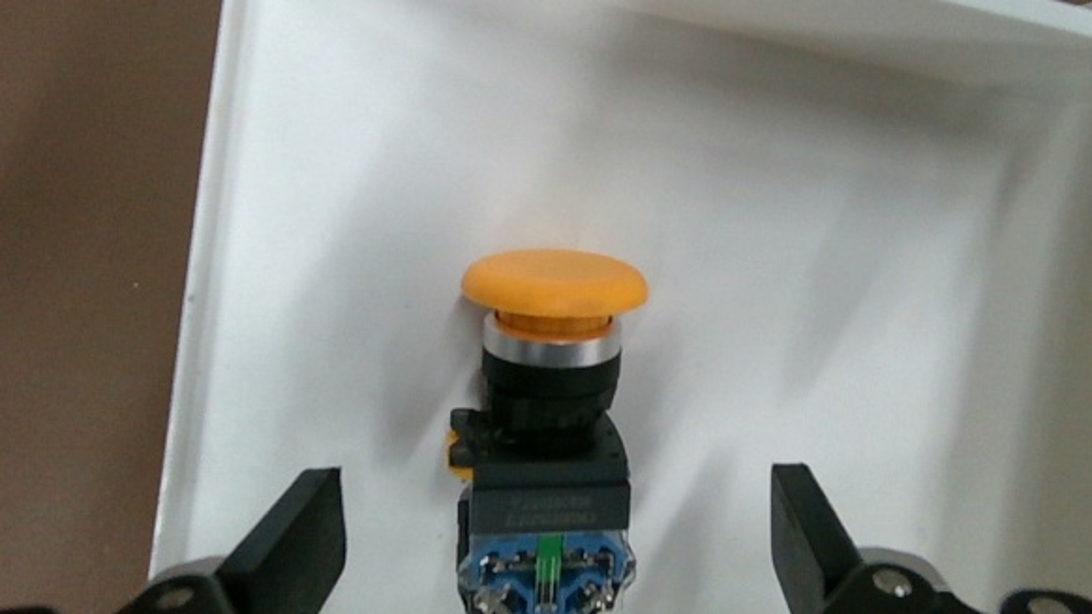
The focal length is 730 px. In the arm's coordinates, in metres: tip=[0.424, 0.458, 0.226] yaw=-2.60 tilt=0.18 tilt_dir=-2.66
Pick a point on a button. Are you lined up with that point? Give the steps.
Button: pixel (550, 436)
Going straight down, the gripper lands at: (557, 477)
Error right in the picture ≈ -0.002 m
Error up in the picture ≈ 0.015 m
Picture right, in the arm's axes = (cos(yaw), sin(yaw)) = (cos(-2.60), sin(-2.60)) = (-0.857, -0.516)
Picture up, in the arm's axes = (-sin(yaw), cos(yaw)) = (0.516, -0.857)
Move = error right × picture right + error up × picture up = -0.002 × (-0.857, -0.516) + 0.015 × (0.516, -0.857) = (0.009, -0.012) m
Goal = tip + move = (0.424, 0.458) + (0.009, -0.012) = (0.433, 0.446) m
Length of the move = √(0.009² + (-0.012)²) = 0.015 m
Lined up (within 0.02 m)? 0.015 < 0.02, so yes
